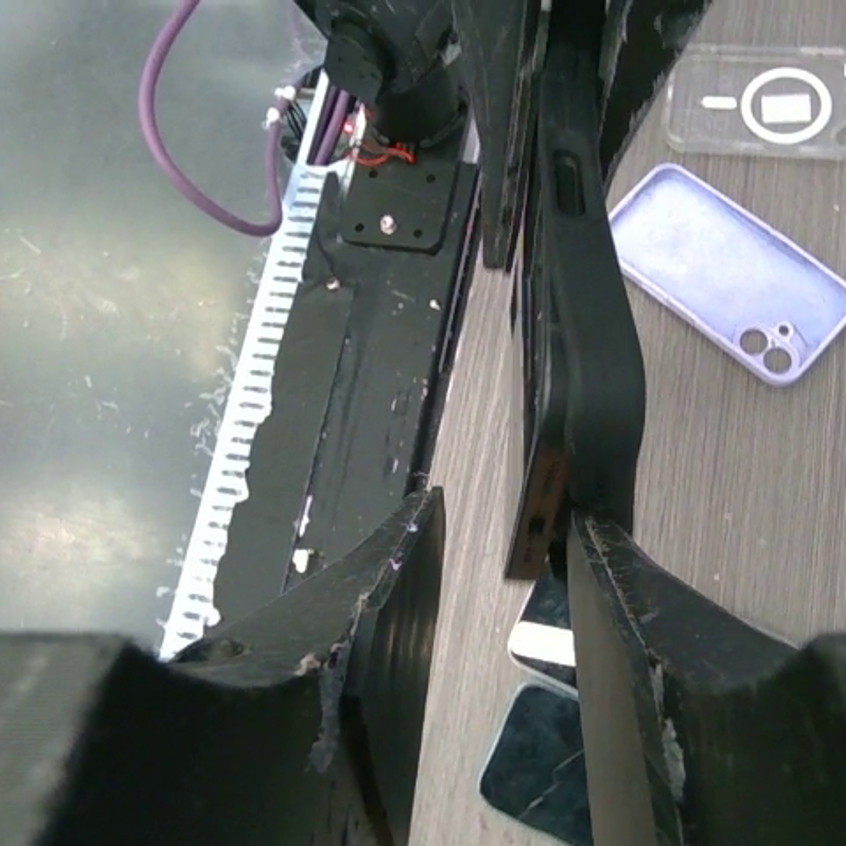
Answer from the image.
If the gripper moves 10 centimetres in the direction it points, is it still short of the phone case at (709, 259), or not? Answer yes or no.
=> Yes.
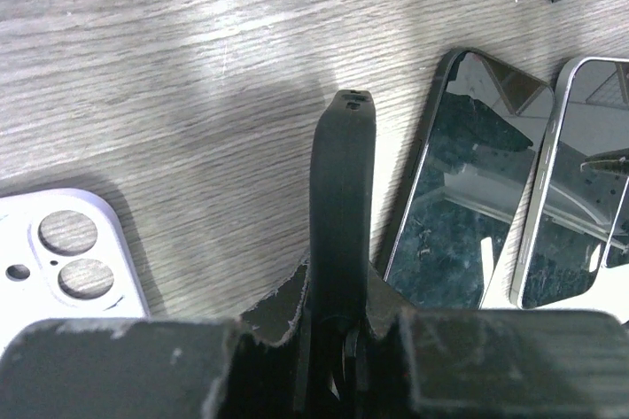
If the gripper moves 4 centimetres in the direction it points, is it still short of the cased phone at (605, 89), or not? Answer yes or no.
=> Yes.
